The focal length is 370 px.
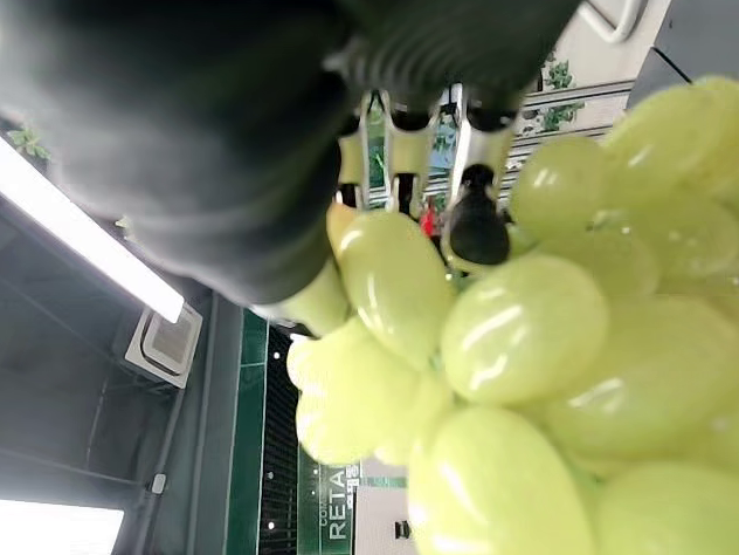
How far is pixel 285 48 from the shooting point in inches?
1.97

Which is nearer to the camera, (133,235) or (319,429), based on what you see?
(133,235)

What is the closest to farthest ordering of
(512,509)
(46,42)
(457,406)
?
(46,42), (512,509), (457,406)

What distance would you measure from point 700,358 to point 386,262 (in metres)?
0.062

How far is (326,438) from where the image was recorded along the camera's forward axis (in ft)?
0.317

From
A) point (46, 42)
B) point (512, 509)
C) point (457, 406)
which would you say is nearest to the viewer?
point (46, 42)

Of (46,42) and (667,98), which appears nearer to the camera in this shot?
(46,42)

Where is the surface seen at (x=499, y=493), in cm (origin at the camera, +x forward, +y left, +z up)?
(6.8, -2.4, -4.0)

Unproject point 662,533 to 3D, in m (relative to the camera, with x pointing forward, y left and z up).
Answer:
(0.061, -0.049, -0.043)

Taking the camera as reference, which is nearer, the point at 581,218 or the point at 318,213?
the point at 318,213

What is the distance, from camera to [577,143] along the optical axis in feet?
0.318

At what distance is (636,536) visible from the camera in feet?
0.207

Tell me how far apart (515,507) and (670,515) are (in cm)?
2.4

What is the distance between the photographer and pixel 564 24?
2.54 inches

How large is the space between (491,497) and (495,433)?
11 millimetres

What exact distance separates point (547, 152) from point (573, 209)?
1.6 centimetres

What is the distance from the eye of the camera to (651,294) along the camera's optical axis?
0.078m

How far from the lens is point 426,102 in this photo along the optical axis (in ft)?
0.354

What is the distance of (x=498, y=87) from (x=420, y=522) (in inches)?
3.50

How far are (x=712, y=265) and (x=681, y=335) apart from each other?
26 mm

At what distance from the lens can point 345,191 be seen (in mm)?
145

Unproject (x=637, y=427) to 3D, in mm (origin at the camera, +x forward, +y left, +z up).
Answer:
(68, -49, -27)

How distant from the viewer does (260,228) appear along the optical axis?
0.215 feet
